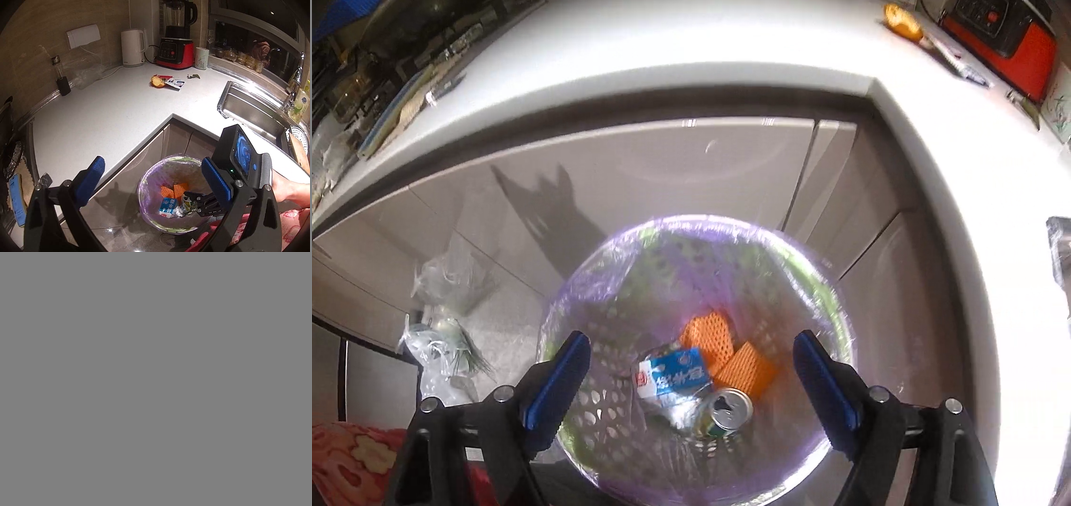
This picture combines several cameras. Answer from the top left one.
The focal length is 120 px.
(1) So which is further, the counter at pixel (x=115, y=108) or the surface at (x=121, y=33)?
(A) the counter at pixel (x=115, y=108) (B) the surface at (x=121, y=33)
Solution: (B)
(2) closer one? the surface at (x=174, y=110) / the surface at (x=135, y=50)
(A) the surface at (x=174, y=110) (B) the surface at (x=135, y=50)
Solution: (A)
(3) What is the distance between the counter at pixel (x=115, y=108) and the surface at (x=171, y=139), measured point to point?
(A) 0.086 m (B) 0.232 m (C) 0.141 m
Solution: (B)
